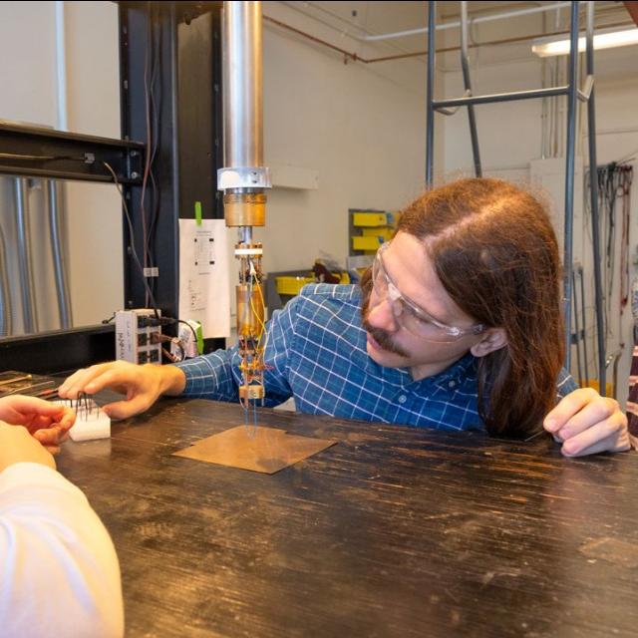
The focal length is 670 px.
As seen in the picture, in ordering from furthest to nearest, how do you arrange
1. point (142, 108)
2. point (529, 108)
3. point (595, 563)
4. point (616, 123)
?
1. point (529, 108)
2. point (616, 123)
3. point (142, 108)
4. point (595, 563)

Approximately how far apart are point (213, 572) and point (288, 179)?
3.06 meters

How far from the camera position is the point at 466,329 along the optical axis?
103 centimetres

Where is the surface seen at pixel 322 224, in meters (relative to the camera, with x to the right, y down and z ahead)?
(0.02, -0.55, 3.94)

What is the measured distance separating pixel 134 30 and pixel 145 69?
0.11m

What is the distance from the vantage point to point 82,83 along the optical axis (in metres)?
2.28

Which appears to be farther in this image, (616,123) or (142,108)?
(616,123)

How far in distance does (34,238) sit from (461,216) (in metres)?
1.66

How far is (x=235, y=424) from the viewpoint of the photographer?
3.32ft

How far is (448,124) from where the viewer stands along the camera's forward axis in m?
5.34

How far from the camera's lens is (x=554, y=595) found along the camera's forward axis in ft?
1.71

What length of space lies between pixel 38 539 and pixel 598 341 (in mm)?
2669

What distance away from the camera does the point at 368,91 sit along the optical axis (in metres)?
4.32

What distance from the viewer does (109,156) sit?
1.65 m

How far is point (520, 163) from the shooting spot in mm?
4934

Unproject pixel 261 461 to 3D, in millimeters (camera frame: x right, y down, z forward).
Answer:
(-72, 178, 837)

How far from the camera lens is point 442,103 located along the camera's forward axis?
2150 millimetres

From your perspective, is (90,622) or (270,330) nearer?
(90,622)

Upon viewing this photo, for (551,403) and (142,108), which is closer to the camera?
(551,403)

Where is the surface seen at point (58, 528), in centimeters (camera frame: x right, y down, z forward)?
(-20, 16, 50)

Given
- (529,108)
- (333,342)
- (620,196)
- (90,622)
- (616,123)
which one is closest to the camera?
(90,622)

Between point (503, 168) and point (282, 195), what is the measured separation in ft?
6.96

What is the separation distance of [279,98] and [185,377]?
262 cm
